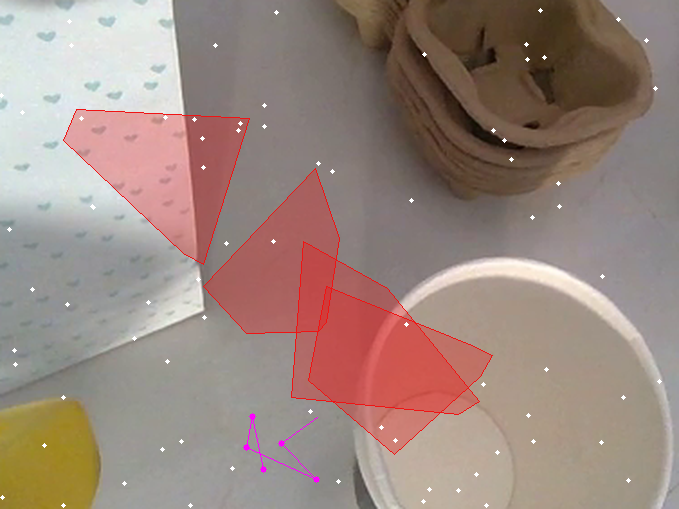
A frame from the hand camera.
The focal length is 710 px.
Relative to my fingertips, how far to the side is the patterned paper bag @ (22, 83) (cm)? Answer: 9.3 left
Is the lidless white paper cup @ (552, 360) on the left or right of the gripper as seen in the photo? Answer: right
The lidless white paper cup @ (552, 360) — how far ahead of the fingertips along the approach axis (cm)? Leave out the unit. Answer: 12.0
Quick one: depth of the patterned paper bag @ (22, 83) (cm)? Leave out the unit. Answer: 15.5
